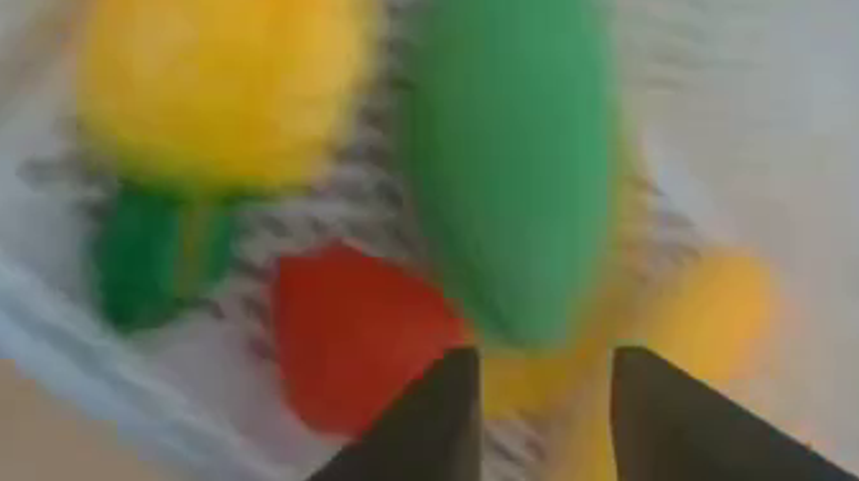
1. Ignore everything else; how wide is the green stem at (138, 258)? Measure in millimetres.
About 24 mm, judging by the image.
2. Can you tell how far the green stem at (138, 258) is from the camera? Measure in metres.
About 0.148 m from the camera.
